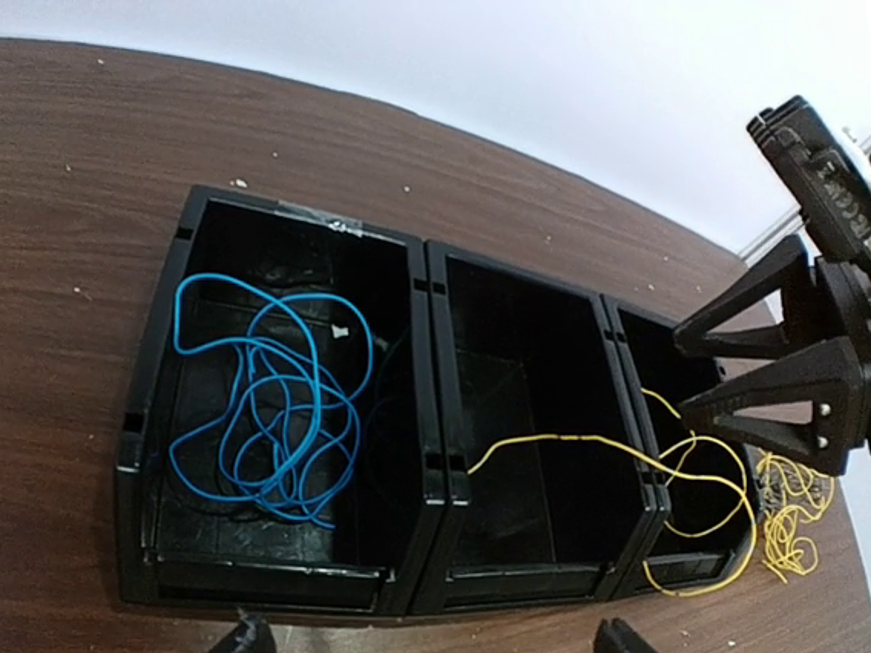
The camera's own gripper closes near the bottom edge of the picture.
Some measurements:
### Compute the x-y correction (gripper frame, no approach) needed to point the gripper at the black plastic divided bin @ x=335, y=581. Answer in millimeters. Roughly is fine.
left 40 mm / down 67 mm

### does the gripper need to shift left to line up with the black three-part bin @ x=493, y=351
no

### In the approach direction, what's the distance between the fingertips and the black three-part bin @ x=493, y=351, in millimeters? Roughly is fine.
259 mm

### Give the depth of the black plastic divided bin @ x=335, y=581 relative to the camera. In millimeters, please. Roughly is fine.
195 mm

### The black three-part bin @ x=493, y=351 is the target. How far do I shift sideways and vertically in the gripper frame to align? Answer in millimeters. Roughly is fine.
right 39 mm / down 37 mm

